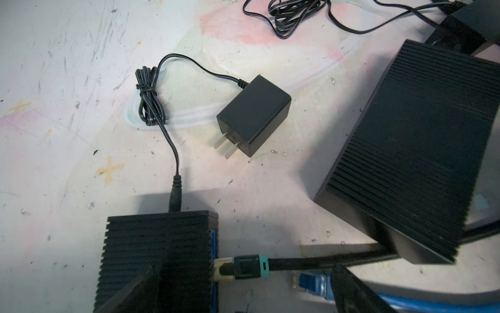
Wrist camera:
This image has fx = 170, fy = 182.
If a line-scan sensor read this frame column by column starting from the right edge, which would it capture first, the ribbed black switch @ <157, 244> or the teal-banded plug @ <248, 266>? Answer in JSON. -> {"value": "the teal-banded plug"}
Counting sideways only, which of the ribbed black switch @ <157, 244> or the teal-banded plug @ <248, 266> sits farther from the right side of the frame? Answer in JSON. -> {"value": "the ribbed black switch"}
